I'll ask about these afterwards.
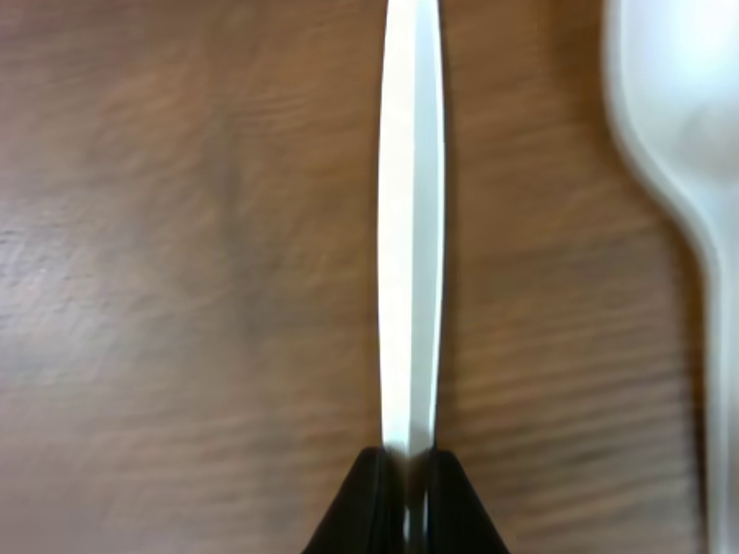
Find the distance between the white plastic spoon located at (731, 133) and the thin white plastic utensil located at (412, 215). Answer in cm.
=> About 5.3 cm.
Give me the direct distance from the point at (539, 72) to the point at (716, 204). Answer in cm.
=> About 3.7 cm.
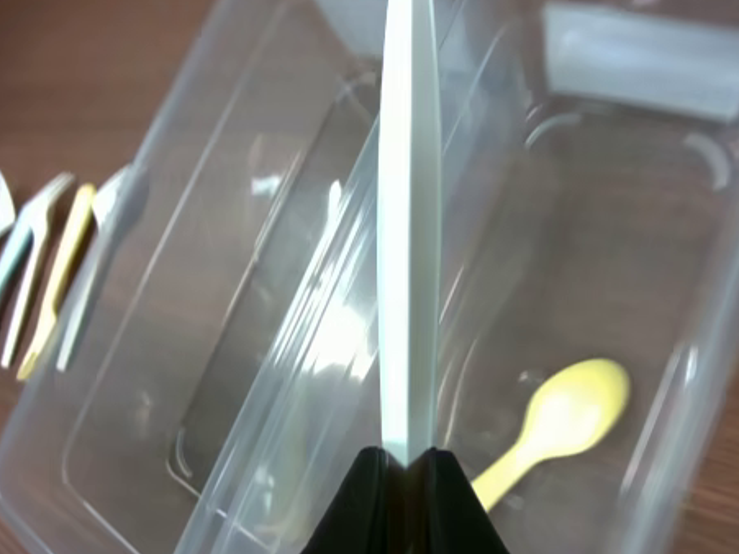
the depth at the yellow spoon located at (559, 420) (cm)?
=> About 21.4 cm.
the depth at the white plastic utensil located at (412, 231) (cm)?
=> About 9.3 cm.
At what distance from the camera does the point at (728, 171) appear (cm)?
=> About 24.3 cm.
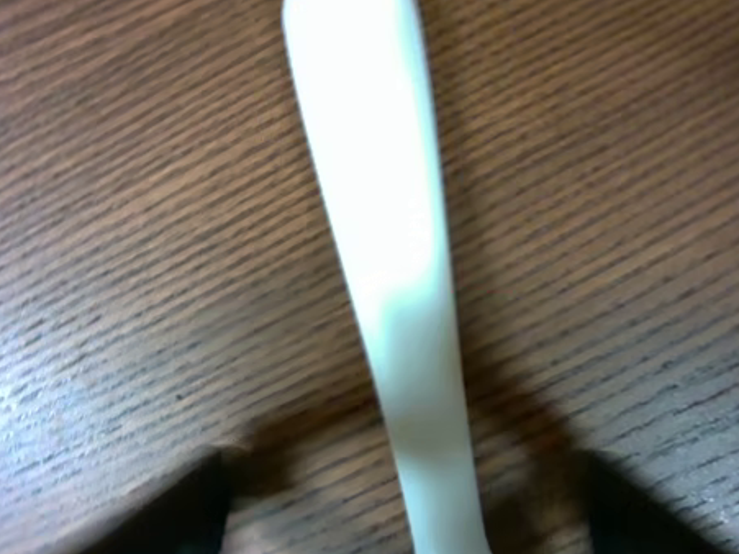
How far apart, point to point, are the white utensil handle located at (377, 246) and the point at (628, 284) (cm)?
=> About 4.7 cm.
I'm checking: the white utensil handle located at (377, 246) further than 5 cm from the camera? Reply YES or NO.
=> YES.
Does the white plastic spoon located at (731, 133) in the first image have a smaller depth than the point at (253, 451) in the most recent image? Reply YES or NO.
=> YES.
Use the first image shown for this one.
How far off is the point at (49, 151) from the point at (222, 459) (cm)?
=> About 6.5 cm.
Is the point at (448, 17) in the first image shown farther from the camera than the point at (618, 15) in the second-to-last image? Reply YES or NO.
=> NO.
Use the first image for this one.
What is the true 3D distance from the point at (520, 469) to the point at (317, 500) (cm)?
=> About 3.8 cm.
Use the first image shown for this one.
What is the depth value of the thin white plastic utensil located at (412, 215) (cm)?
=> About 9.5 cm.
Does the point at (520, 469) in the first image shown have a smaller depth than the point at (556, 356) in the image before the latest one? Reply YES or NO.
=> YES.
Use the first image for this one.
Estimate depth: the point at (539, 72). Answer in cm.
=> About 9.1 cm.
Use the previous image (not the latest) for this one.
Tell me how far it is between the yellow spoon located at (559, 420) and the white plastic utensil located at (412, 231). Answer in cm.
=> About 15.5 cm.
